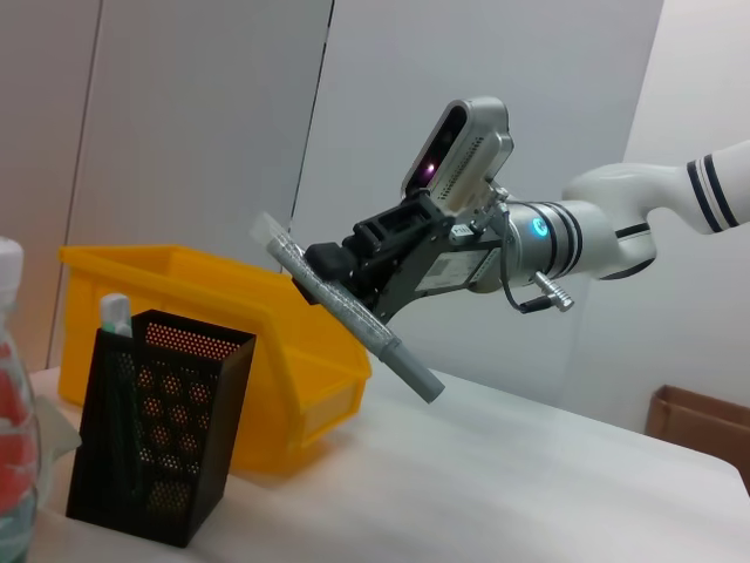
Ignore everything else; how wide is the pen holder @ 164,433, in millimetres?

97 mm.

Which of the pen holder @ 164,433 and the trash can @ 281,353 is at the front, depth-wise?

The pen holder.

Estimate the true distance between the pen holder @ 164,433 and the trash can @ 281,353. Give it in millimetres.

110 mm.

